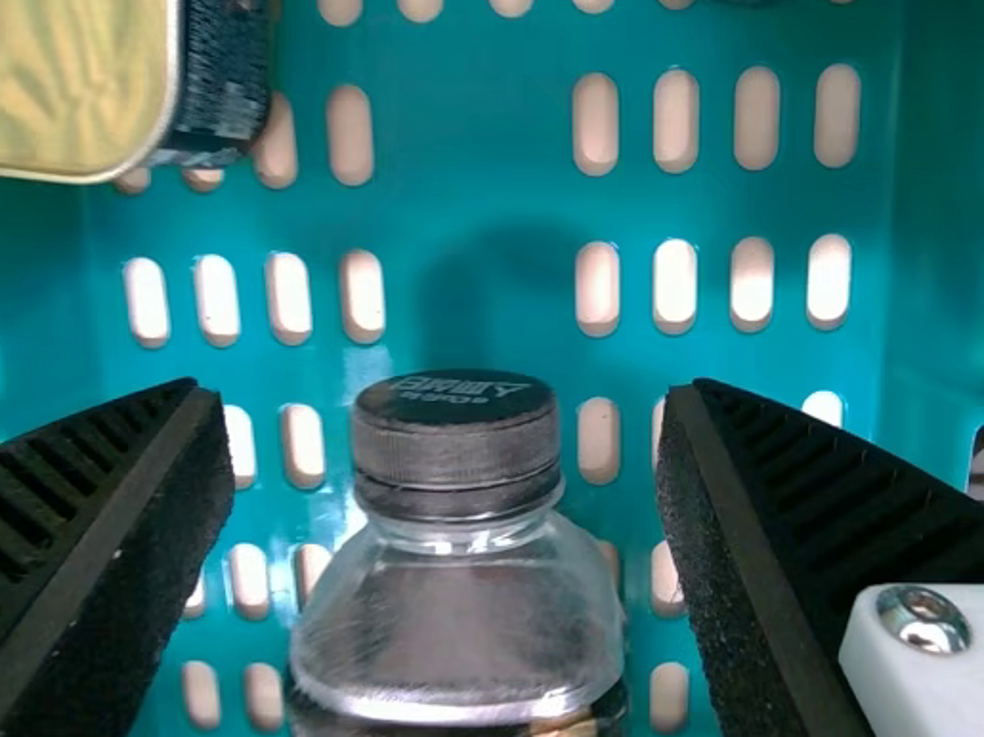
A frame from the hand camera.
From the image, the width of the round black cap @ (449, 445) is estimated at 0.038 meters.
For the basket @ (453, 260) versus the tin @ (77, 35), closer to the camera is the tin.
